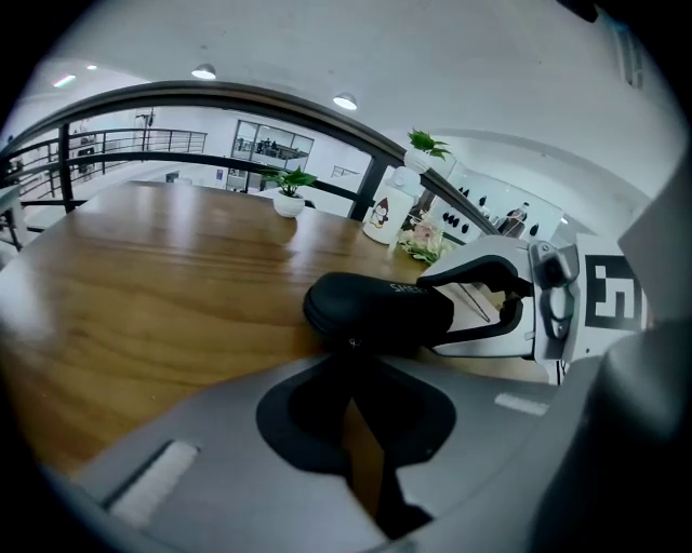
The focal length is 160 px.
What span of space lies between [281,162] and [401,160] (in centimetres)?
580.9

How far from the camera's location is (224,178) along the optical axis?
12.966 ft

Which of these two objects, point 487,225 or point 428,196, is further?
point 428,196

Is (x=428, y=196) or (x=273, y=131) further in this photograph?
(x=273, y=131)

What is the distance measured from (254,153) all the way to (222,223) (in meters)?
6.114

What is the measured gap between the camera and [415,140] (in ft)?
0.920

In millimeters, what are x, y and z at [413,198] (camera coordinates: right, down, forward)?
(147, -167, 335)

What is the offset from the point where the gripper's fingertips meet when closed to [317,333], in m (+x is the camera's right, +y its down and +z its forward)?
(-0.031, -0.008, 0.006)

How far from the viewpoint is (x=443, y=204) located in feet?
12.118

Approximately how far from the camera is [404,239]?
438mm

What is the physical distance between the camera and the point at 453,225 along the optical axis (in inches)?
137.70

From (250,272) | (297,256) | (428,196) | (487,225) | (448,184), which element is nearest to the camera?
(250,272)

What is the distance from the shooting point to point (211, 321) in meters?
0.103

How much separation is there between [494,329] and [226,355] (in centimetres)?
21.0

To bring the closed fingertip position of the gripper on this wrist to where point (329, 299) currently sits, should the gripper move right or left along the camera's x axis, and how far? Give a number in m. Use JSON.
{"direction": "left", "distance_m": 0.022}

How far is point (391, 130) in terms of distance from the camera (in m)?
2.750

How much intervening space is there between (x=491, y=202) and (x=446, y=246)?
3.885 meters

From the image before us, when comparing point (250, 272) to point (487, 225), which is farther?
point (487, 225)

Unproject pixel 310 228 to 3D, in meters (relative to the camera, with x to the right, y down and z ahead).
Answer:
(-0.074, -0.086, 0.310)

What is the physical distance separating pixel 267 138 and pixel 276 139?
0.279 meters

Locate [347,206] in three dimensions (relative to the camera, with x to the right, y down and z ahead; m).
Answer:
(-0.003, -0.248, 0.592)

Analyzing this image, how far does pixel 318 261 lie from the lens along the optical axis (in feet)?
0.744

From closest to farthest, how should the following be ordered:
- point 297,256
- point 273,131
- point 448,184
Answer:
point 297,256 → point 448,184 → point 273,131

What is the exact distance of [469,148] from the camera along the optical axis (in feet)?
8.432

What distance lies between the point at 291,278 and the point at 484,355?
205 millimetres

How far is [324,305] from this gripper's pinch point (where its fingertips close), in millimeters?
39

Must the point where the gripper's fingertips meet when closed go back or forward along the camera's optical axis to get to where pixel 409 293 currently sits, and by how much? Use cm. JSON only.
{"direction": "forward", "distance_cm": 2.2}
